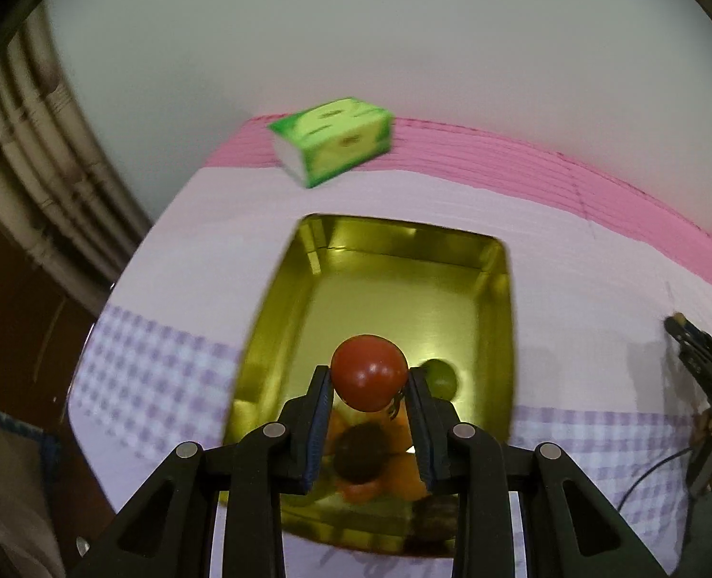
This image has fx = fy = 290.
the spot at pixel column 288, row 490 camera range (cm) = 6
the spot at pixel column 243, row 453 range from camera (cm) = 6
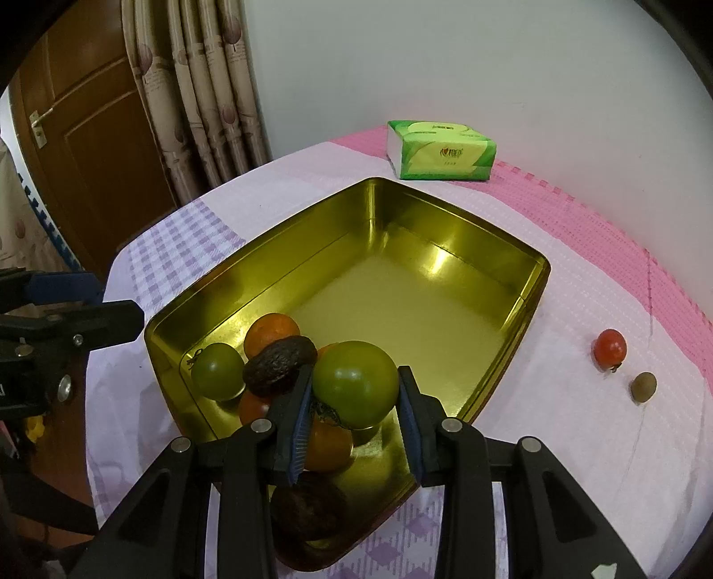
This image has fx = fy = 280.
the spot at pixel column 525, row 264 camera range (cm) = 17
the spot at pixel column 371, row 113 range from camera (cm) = 52
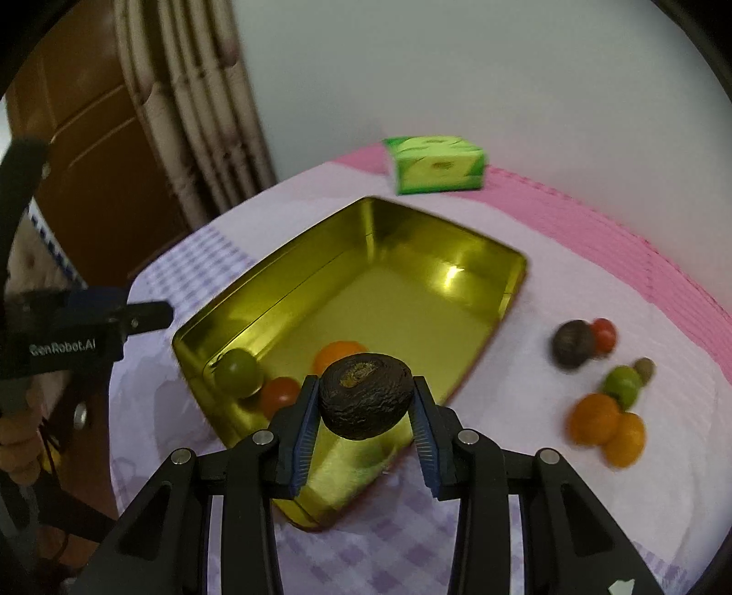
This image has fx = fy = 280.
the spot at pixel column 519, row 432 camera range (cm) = 15
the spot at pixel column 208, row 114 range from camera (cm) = 73
